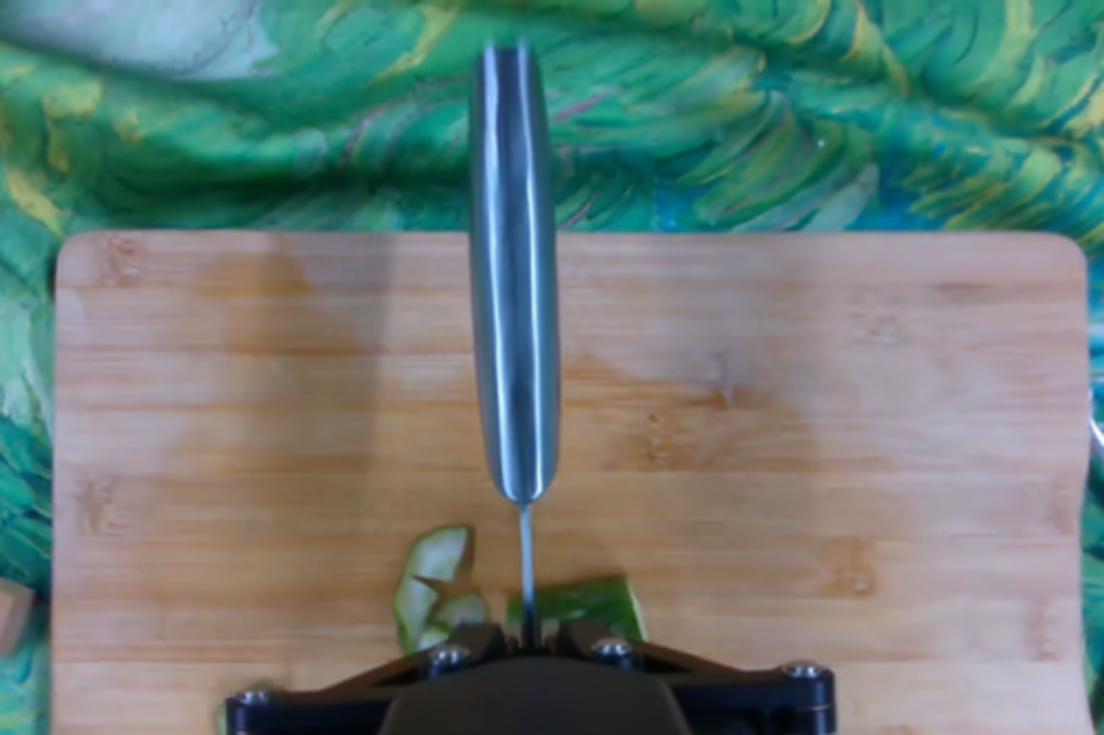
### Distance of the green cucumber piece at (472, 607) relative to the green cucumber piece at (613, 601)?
about 0.046 metres

